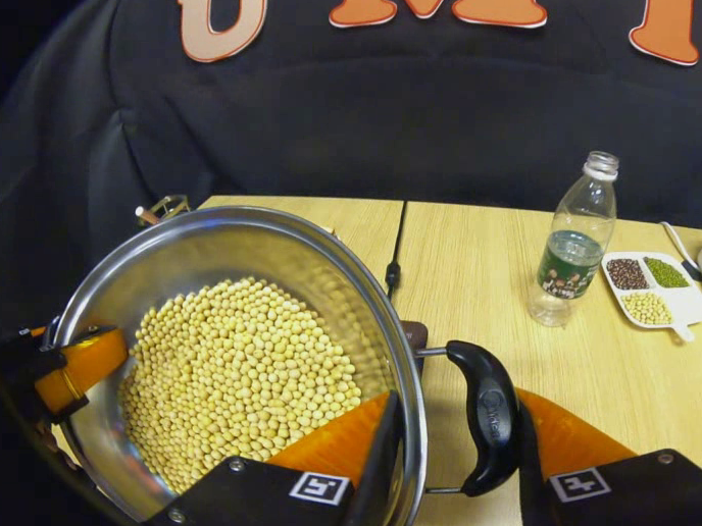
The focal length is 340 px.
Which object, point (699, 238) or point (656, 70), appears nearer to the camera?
point (656, 70)

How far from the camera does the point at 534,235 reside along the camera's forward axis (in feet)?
1.450

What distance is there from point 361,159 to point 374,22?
0.291 metres

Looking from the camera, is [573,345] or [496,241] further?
[496,241]

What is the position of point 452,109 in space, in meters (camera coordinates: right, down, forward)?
(0.153, -0.291, 0.469)

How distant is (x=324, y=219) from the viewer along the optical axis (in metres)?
0.549

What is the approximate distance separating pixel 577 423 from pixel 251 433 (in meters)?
0.160

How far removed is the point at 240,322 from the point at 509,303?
0.970 ft

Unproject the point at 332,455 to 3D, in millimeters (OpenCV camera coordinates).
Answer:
(-10, 65, 84)

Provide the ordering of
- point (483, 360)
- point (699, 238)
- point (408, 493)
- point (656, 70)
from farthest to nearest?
point (699, 238)
point (656, 70)
point (483, 360)
point (408, 493)

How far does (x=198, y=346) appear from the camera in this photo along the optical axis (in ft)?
0.640

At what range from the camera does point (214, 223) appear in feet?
0.644

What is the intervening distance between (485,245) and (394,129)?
28.2 centimetres

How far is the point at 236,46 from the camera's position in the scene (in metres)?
0.453

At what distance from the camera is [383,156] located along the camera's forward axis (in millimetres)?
574

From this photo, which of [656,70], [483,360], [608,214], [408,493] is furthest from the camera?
[656,70]

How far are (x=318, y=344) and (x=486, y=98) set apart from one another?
19.32 inches

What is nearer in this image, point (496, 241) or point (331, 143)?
point (496, 241)

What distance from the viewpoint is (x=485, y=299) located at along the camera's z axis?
1.181 feet

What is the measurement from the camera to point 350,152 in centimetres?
58.9

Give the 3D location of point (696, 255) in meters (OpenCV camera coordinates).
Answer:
(0.570, -0.009, 0.318)

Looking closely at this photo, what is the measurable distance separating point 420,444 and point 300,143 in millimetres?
617

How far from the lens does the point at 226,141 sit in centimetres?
63.3
